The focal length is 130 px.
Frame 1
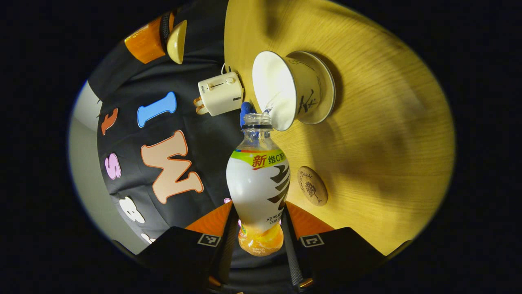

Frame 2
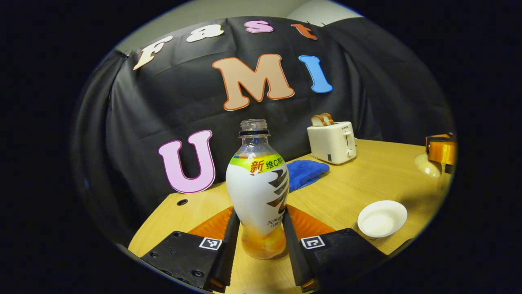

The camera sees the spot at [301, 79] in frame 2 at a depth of 59.0 cm.
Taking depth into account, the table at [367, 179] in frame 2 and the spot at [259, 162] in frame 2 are 36.5 cm apart.
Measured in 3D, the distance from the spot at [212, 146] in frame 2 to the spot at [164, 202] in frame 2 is 39.3 cm.
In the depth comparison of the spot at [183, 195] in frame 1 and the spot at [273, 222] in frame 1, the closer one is the spot at [273, 222] in frame 1.
